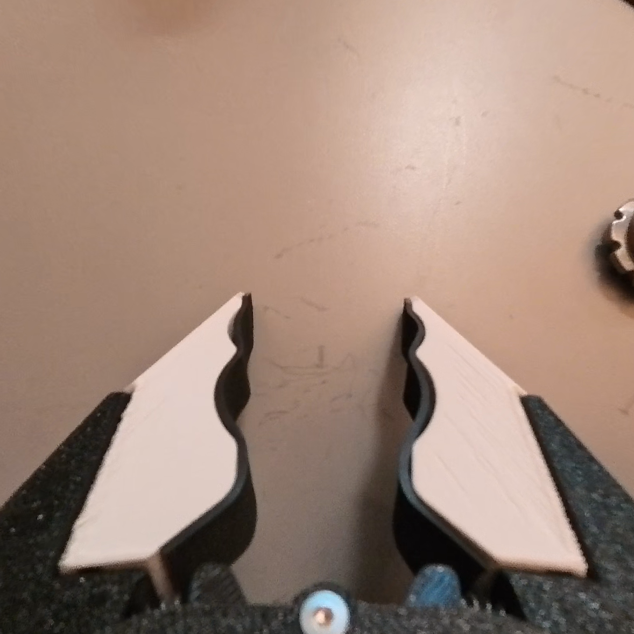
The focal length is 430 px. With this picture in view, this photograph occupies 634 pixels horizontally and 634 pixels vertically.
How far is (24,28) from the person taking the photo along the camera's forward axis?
0.206 meters

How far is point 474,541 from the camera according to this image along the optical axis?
0.062m

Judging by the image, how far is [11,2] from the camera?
21.2 cm

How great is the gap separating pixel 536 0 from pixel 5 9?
9.38 inches

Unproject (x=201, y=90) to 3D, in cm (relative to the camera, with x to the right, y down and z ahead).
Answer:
(-4.8, -9.5, 19.1)

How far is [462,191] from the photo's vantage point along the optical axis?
170 millimetres

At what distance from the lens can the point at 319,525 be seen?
13.6 centimetres

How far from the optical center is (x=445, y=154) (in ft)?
0.575

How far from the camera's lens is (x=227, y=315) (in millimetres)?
121

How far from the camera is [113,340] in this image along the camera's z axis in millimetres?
159

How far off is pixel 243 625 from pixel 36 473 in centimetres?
4.8

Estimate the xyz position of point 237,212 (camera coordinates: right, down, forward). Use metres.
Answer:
(-0.030, -0.040, 0.172)

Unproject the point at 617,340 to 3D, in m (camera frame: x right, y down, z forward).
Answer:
(0.107, 0.009, 0.149)

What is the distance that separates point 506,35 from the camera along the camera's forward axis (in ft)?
0.627
